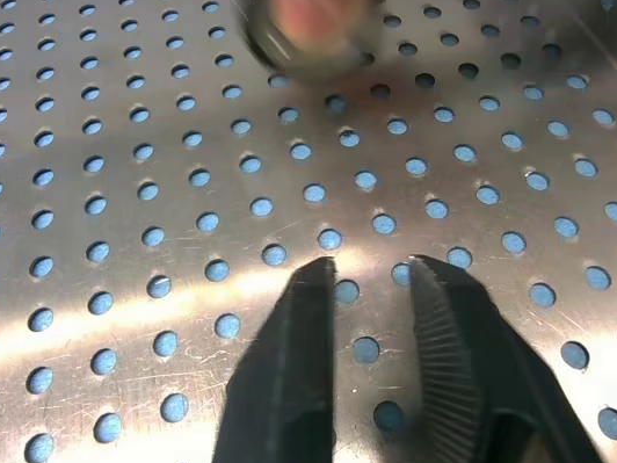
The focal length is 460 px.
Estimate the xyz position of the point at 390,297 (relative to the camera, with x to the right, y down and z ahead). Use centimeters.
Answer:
(2.1, 1.7, 11.8)

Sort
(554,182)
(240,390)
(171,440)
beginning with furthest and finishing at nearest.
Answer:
(554,182)
(171,440)
(240,390)

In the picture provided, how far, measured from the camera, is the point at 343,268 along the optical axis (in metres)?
0.12

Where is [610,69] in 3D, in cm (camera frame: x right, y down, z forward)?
(10.5, -5.7, 15.5)

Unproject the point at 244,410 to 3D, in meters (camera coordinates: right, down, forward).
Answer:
(-0.009, 0.024, 0.063)

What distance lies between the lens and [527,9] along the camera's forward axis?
0.17 meters

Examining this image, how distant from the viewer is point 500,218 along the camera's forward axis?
5.23 inches

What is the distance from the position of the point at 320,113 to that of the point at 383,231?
4.9cm

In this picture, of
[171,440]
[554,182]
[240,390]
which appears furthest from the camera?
[554,182]

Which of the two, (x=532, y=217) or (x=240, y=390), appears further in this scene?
(x=532, y=217)

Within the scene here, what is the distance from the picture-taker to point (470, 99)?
5.98 inches

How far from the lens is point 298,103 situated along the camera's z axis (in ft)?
0.51

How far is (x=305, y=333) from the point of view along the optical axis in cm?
7.2

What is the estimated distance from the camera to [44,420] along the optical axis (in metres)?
0.12

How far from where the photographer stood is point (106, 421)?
0.11 m

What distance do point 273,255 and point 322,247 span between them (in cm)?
1.4

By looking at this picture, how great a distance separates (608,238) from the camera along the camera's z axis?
0.13m

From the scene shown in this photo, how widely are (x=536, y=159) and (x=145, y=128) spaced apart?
0.13 meters

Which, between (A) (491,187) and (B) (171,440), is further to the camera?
(A) (491,187)

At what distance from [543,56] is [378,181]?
8.0 cm

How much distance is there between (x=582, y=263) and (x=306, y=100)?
9.8cm

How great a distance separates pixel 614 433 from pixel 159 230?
0.420 ft
